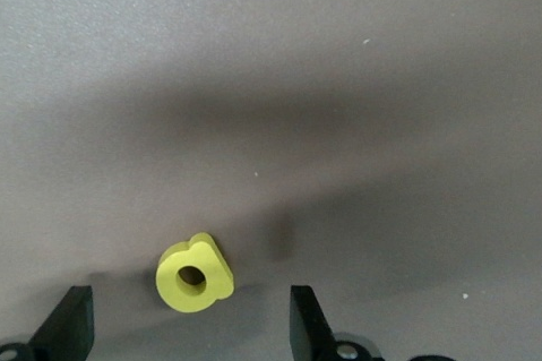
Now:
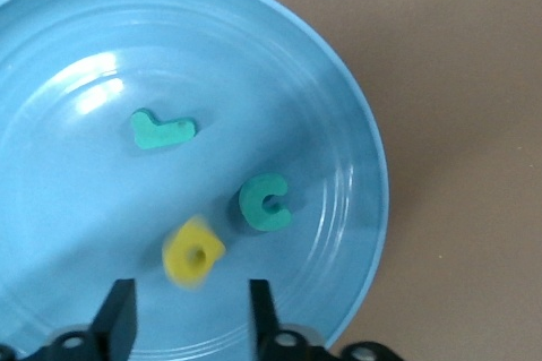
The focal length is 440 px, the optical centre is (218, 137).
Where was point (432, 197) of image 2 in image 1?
out of view
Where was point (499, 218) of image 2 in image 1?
out of view
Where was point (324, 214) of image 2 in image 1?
out of view
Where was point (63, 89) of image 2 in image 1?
out of view
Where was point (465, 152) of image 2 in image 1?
out of view
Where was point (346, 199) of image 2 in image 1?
out of view
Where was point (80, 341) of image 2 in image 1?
on the gripper
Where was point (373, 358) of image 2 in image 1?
on the gripper
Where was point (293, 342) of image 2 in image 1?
on the gripper
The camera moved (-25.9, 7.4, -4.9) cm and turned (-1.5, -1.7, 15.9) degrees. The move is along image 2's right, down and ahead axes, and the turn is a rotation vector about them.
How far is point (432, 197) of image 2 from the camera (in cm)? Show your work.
Match in image 1: out of view, so can't triangulate
Estimated depth ~ 21.1 cm
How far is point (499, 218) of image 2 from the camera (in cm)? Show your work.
Match in image 1: out of view, so can't triangulate
Estimated depth ~ 21.6 cm
